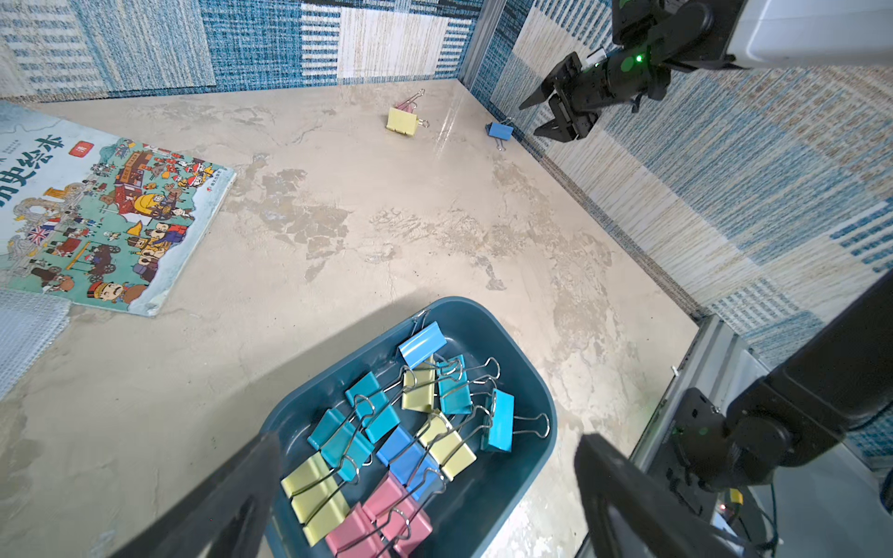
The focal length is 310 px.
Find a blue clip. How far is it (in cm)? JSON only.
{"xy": [416, 349], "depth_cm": 31.3}
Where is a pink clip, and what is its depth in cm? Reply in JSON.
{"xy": [389, 494], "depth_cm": 25.1}
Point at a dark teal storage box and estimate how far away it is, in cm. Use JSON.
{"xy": [469, 512], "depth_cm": 26.7}
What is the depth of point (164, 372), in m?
0.265
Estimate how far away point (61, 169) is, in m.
0.315
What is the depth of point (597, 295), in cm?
50.1
